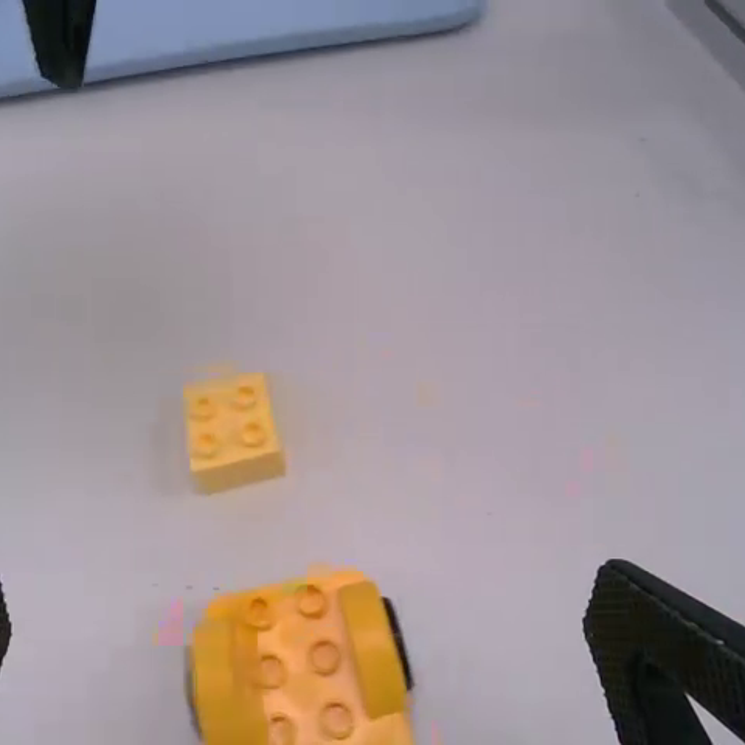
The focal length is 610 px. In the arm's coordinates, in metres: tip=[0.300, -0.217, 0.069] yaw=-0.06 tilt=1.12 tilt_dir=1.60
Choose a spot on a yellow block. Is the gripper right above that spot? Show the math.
Yellow block: at (232, 433)
Where the gripper would land: (355, 690)
Error right in the image ≈ -0.039 m
Error up in the image ≈ 0.087 m
Image right, in the arm's axes = (cos(yaw), sin(yaw)) = (cos(-0.06), sin(-0.06)) = (0.998, -0.060)
Image up, in the arm's axes = (-sin(yaw), cos(yaw)) = (0.060, 0.998)
Move = error right × image right + error up × image up = -0.039 × (0.998, -0.060) + 0.087 × (0.060, 0.998) = (-0.034, 0.089) m
Target = tip + move = (0.300, -0.217) + (-0.034, 0.089) = (0.266, -0.128) m
Distance to move = √((-0.034)² + 0.089²) = 0.095 m
Lined up (within 0.02 m)? 0.095 ≥ 0.02, so no
